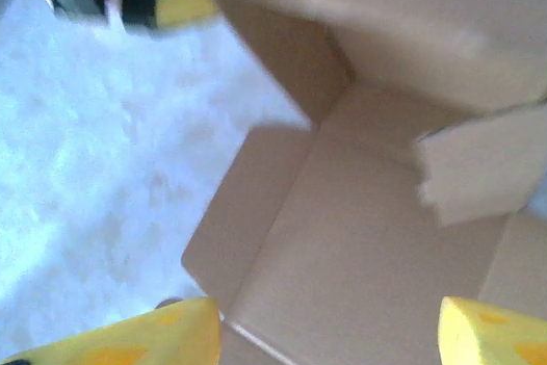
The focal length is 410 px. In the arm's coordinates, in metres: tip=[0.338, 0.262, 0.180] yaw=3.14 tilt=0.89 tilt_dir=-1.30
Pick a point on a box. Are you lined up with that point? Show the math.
Box: at (365, 239)
Going straight down, the gripper lands at: (419, 326)
Offset right in the picture ≈ -0.030 m
Offset up in the picture ≈ 0.054 m
Picture right, in the arm's axes = (cos(yaw), sin(yaw)) = (cos(3.14), sin(3.14)) = (-1.000, 0.002)
Picture up, in the arm's axes = (-sin(yaw), cos(yaw)) = (-0.002, -1.000)
Move = offset right × picture right + offset up × picture up = -0.030 × (-1.000, 0.002) + 0.054 × (-0.002, -1.000) = (0.030, -0.054) m
New position = tip + move = (0.338, 0.262) + (0.030, -0.054) = (0.368, 0.208) m
Length of the move = √(0.030² + (-0.054)²) = 0.062 m
Lined up (within 0.02 m)? 0.062 ≥ 0.02, so no
